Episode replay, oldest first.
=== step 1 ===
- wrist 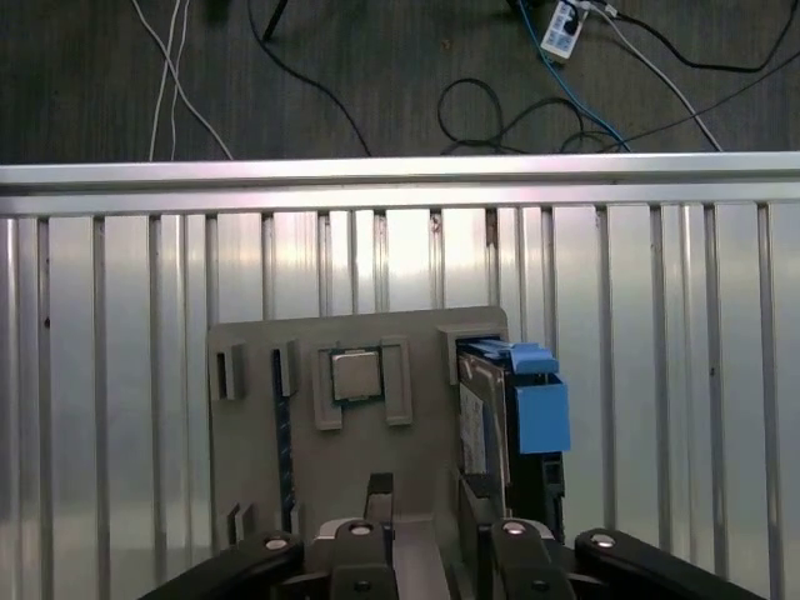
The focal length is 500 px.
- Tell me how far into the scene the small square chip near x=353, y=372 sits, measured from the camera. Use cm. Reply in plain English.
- Relative to the camera, the small square chip near x=353, y=372 sits at a depth of 33.4 cm.
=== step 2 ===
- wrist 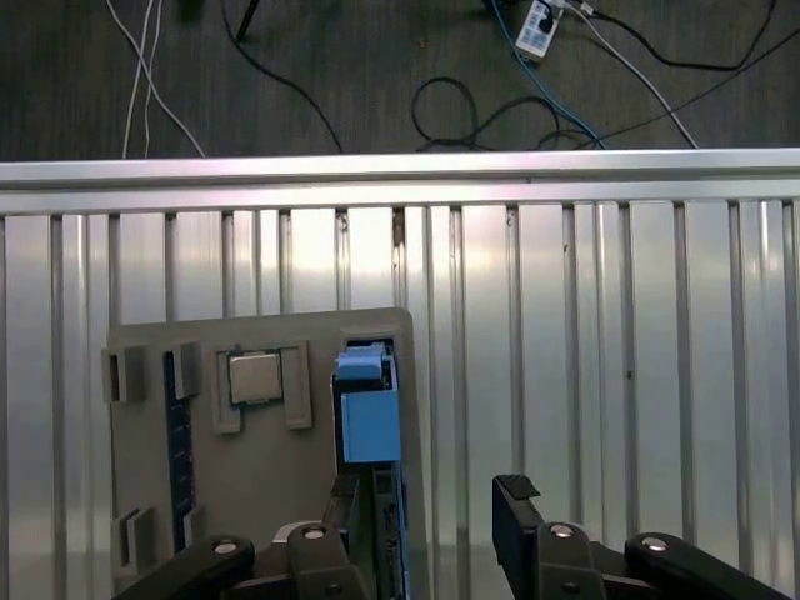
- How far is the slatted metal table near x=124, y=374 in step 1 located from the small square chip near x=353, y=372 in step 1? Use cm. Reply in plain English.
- Straight-line distance, the slatted metal table near x=124, y=374 in step 1 to the small square chip near x=353, y=372 in step 1: 16.5 cm.
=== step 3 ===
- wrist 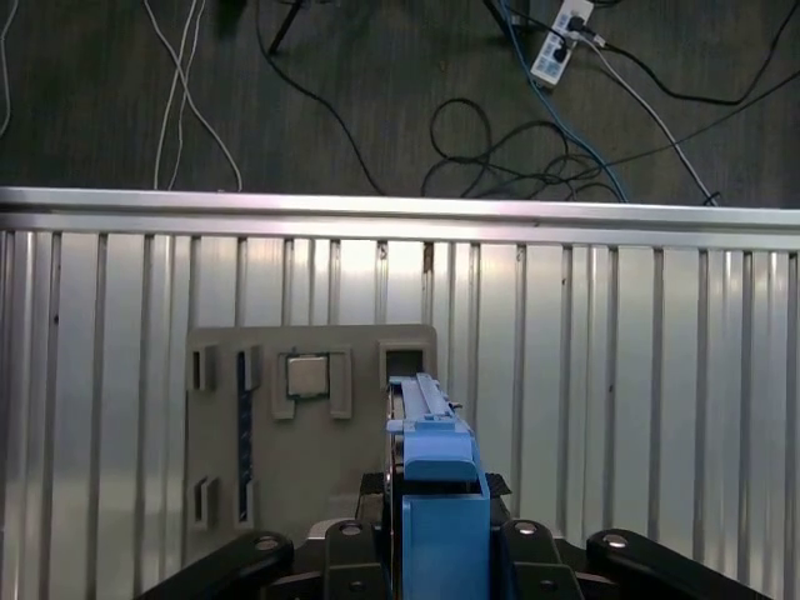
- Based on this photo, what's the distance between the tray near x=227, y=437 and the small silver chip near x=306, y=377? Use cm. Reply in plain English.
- The vector from the tray near x=227, y=437 to the small silver chip near x=306, y=377 has a length of 8.6 cm.
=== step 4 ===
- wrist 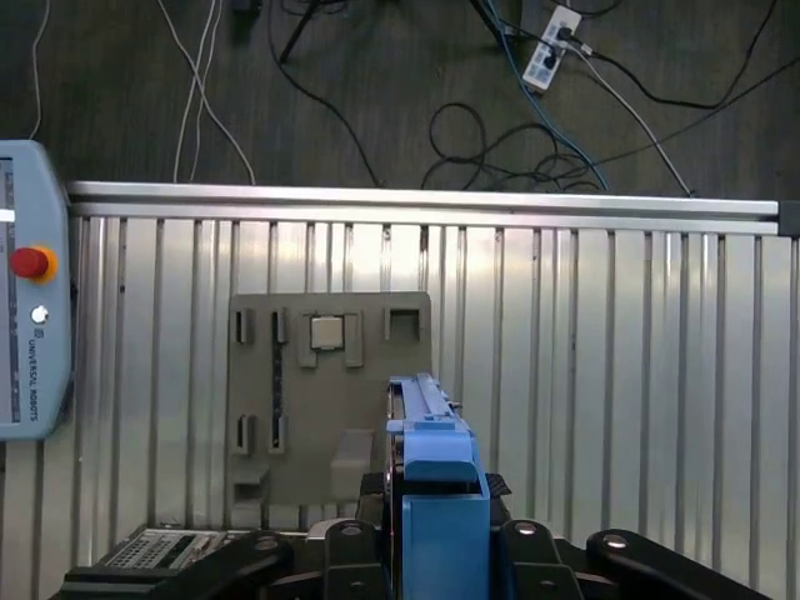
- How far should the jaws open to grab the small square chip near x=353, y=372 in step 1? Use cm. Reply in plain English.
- A gripper closing on the small square chip near x=353, y=372 in step 1 needs an opening of about 3.3 cm.
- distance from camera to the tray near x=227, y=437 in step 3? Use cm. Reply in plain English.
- The tray near x=227, y=437 in step 3 sits 41.3 cm from the camera.
